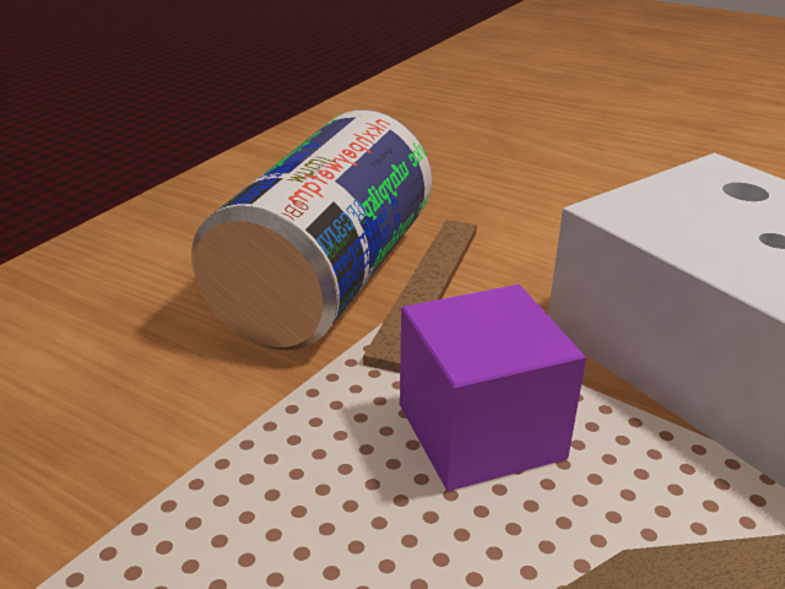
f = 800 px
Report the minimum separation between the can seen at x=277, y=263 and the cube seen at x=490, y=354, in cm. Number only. 3.5
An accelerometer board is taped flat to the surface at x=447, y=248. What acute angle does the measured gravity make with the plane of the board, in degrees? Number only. 90
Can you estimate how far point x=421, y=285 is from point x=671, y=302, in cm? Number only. 12.0
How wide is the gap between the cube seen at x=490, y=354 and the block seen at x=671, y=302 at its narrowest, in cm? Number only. 3.9
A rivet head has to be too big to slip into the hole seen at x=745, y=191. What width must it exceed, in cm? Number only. 1.9
